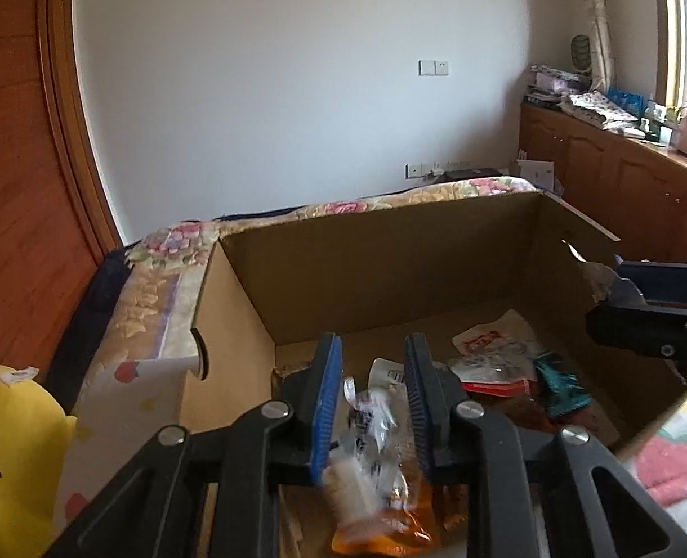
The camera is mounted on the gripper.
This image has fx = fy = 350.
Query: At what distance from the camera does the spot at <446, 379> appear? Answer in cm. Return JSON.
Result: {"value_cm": 9.3}
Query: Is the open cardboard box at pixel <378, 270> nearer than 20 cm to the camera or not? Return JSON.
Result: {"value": false}
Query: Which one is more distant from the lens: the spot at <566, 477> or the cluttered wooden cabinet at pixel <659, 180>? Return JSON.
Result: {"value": "cluttered wooden cabinet at pixel <659, 180>"}
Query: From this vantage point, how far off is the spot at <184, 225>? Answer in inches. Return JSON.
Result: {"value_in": 42.3}
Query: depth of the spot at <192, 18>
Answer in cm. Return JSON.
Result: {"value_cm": 121.0}
